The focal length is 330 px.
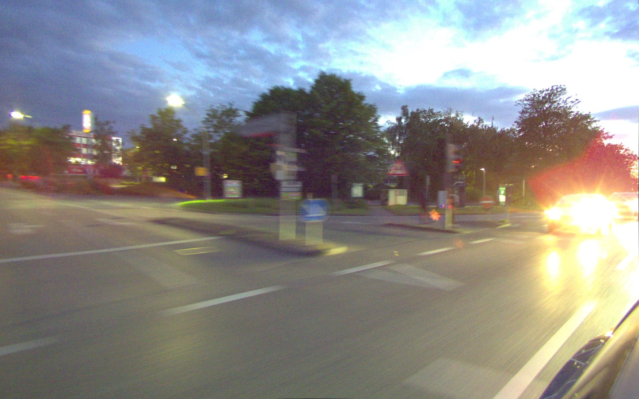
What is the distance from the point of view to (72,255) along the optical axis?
8.21 meters

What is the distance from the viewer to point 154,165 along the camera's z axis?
42427 mm

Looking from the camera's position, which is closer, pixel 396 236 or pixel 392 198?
pixel 396 236

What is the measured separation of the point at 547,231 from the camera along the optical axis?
1313 centimetres

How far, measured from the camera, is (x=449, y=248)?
358 inches

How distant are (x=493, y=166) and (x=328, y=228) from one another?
66896 millimetres

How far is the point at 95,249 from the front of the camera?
29.9ft

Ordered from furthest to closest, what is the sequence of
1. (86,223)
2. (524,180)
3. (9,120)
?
(9,120) → (524,180) → (86,223)

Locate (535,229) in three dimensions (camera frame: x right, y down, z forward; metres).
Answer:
(9.01, 1.33, 13.52)

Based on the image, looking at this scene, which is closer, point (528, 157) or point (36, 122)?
point (36, 122)

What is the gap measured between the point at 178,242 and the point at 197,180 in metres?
35.7

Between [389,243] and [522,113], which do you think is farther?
[522,113]

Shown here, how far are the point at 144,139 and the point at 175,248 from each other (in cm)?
3951

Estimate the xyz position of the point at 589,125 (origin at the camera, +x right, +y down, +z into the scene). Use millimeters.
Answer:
(44322, -10885, 53446)

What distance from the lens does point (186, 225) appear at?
44.4 ft

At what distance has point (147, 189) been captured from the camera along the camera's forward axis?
40.7 m

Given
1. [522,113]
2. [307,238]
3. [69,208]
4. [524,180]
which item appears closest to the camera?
[307,238]

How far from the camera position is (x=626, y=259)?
7.26 m

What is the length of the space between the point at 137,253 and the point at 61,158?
133ft

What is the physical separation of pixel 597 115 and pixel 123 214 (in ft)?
188

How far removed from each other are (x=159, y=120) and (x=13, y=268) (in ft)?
131

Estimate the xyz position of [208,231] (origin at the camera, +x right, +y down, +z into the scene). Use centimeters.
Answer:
(-387, 125, 1202)

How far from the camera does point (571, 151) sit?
1838 inches
